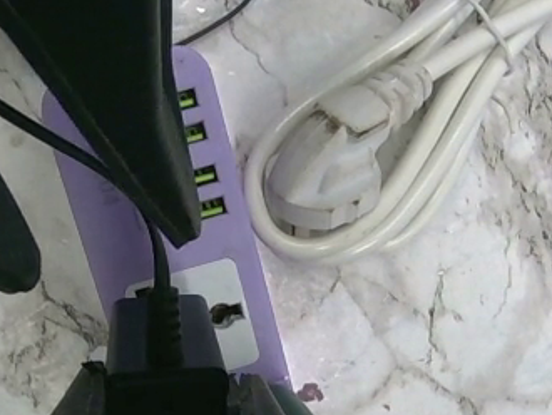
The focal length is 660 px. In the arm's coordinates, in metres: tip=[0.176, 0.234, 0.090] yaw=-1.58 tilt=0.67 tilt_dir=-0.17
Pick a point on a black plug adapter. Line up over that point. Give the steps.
Black plug adapter: pixel (166, 414)
Spot straight below the gripper: (188, 378)
Gap right in the image ≈ -0.006 m
Gap up in the image ≈ -0.002 m
Image right, in the arm's axes = (cos(yaw), sin(yaw)) = (cos(-1.58), sin(-1.58)) = (-0.009, -1.000)
Image up, in the arm's axes = (-sin(yaw), cos(yaw)) = (1.000, -0.009)
Move = gap right × image right + gap up × image up = -0.006 × (-0.009, -1.000) + (-0.002) × (1.000, -0.009) = (-0.002, 0.006) m
New position = tip + move = (0.176, 0.234) + (-0.002, 0.006) = (0.174, 0.240) m
Length of the move = √((-0.002)² + 0.006²) = 0.006 m
Lined up to begin with (within 0.02 m)? 0.006 < 0.02, so yes
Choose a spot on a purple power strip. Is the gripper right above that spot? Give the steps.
Purple power strip: pixel (218, 266)
Spot straight below the gripper: (188, 378)
Gap right in the image ≈ 0.013 m
Gap up in the image ≈ 0.017 m
Image right, in the arm's axes = (cos(yaw), sin(yaw)) = (cos(-1.58), sin(-1.58)) = (-0.009, -1.000)
Image up, in the arm's axes = (-sin(yaw), cos(yaw)) = (1.000, -0.009)
Move = gap right × image right + gap up × image up = 0.013 × (-0.009, -1.000) + 0.017 × (1.000, -0.009) = (0.017, -0.013) m
New position = tip + move = (0.176, 0.234) + (0.017, -0.013) = (0.193, 0.221) m
Length of the move = √(0.017² + (-0.013)²) = 0.021 m
Lined up (within 0.02 m)? 0.021 ≥ 0.02, so no
